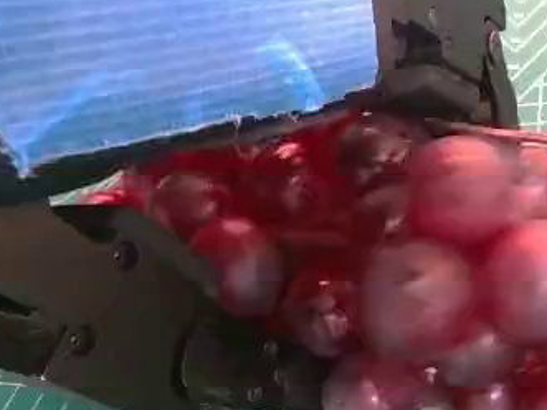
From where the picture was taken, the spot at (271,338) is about 10.1 centimeters away.
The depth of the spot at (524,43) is 22.5 centimeters.
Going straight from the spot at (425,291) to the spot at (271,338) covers 2.5 centimeters.
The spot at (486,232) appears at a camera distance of 9.4 centimeters.
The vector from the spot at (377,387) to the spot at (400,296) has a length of 1.5 centimeters.
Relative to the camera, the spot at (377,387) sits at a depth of 9.7 centimeters.
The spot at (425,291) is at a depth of 9.3 centimeters.
